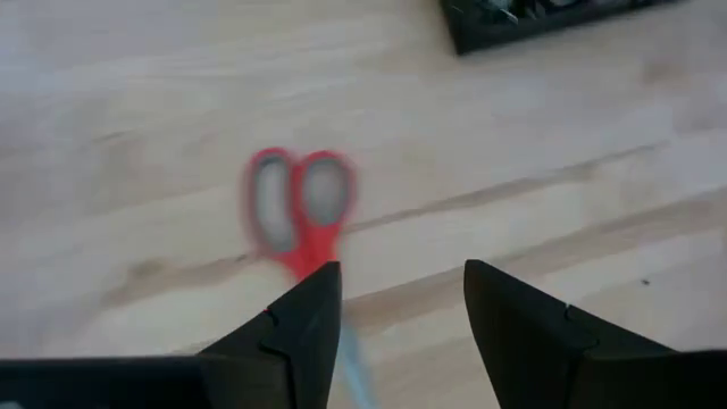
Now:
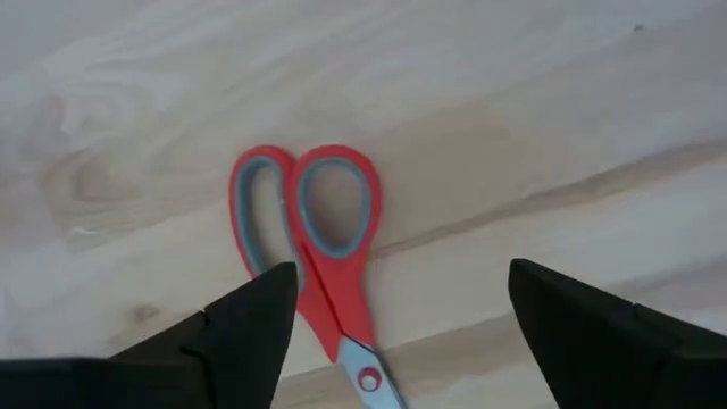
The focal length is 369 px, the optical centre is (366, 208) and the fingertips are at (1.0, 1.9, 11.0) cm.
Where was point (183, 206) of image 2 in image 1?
[202, 183]
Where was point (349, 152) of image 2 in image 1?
[340, 158]
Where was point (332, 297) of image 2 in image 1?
[313, 254]
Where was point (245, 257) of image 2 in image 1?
[254, 226]
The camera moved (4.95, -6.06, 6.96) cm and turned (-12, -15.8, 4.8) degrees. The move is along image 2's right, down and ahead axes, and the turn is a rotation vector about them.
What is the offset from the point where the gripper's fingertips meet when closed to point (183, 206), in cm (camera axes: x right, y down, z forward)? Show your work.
Same point in image 1: (202, 183)
Lens distortion: small
With the camera's turn undone = (202, 183) rotated by (12, 15.8, -4.8) degrees = (305, 117)
Disparity in x = 305 - 183 = 122 px
Pixels from centre = 305 - 366 = -61 px
Depth = (focal length * move right - pixels from centre * move ahead) / disparity = (369 * 4.95 - (-61) * 6.96) / 122 = (1826.55 - (-424.56)) / 122 = 2251.11 / 122 = 18.5 cm
Right of the camera = (x - centre x) * depth / focal length = (183 - 366) * 18.5 / 369 = -9.2 cm
Down from the camera = (y - centre y) * depth / focal length = (206 - 208) * 18.5 / 369 = -0.1 cm
Offset = (right, down, depth) - fingertips = (-9.2, -0.1, 18.5) - (1.0, 1.9, 11.0) = (-10.2, -2.0, 7.5) cm
Would the fingertips close on that exact spot? no
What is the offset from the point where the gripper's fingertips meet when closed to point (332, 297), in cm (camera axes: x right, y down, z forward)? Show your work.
Same point in image 1: (313, 254)
Lens distortion: small
With the camera's turn undone = (313, 254) rotated by (12, 15.8, -4.8) degrees = (416, 176)
Disparity in y = 176 - 297 = -121 px
Pixels from centre = 176 - 208 = -32 px
Depth = (focal length * move down - pixels from centre * move ahead) / disparity = (369 * (-6.06) - (-32) * 6.96) / (-121) = (-2236.14 - (-222.72)) / (-121) = -2013.42 / (-121) = 16.6 cm
Right of the camera = (x - centre x) * depth / focal length = (332 - 366) * 16.6 / 369 = -1.5 cm
Down from the camera = (y - centre y) * depth / focal length = (297 - 208) * 16.6 / 369 = 4.0 cm
Offset = (right, down, depth) - fingertips = (-1.5, 4.0, 16.6) - (1.0, 1.9, 11.0) = (-2.5, 2.1, 5.6) cm
Would the fingertips close on that exact spot? no
